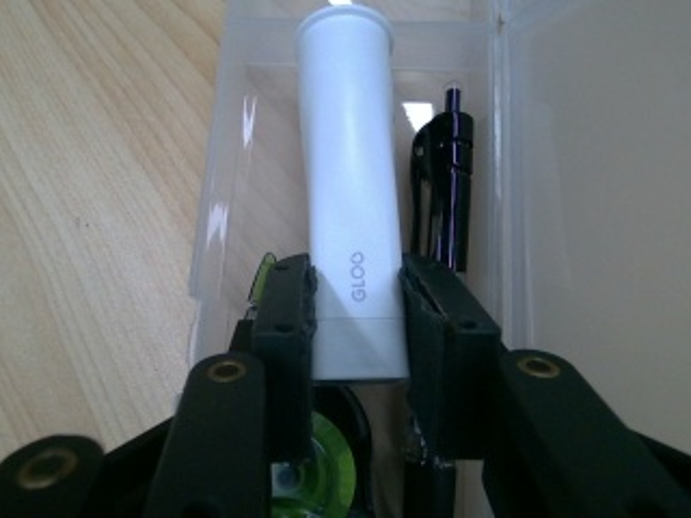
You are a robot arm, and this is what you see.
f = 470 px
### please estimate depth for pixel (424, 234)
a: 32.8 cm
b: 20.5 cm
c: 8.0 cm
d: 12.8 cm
d

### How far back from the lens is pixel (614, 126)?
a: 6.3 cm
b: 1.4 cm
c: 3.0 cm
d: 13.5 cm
d

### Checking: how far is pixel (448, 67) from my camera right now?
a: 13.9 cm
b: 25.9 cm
a

